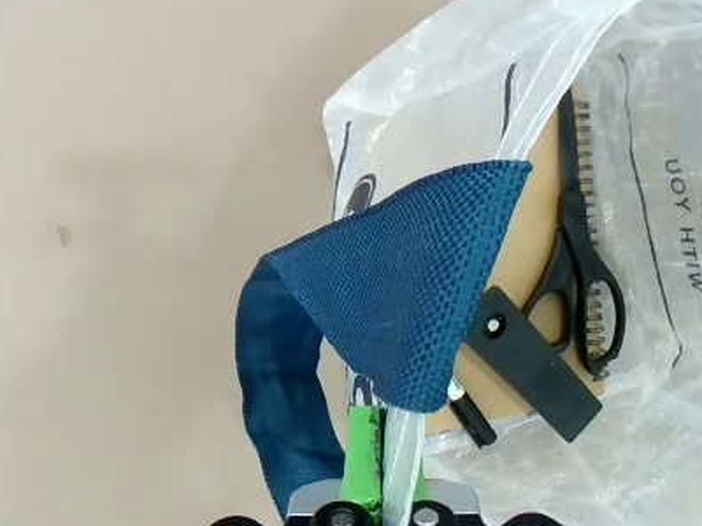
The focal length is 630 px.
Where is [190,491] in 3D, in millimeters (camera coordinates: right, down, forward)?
(-102, 140, 367)

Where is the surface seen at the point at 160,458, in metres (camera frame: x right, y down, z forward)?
(-0.119, 0.118, 0.365)

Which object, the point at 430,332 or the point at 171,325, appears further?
the point at 171,325

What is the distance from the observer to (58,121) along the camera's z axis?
353mm

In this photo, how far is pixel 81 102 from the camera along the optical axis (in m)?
0.355

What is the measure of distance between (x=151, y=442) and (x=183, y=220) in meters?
0.136

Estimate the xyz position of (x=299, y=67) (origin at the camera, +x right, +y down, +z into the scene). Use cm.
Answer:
(-3.2, -11.9, 37.2)

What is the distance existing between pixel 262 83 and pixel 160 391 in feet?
0.636

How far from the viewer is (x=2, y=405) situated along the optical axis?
35.1cm

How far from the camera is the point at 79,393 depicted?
1.176ft

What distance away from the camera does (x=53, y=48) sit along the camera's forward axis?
351mm

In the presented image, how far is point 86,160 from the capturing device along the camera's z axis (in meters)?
0.357

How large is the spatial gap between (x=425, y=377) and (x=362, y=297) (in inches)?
0.98

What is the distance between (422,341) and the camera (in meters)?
0.104

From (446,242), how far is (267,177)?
28.3 cm

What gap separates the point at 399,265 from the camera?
11.0 cm

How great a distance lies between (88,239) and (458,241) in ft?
1.024

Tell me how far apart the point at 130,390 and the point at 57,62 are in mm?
206

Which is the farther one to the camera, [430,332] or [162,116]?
[162,116]

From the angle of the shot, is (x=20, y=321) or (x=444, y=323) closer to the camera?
(x=444, y=323)

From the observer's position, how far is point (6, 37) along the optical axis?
346 mm
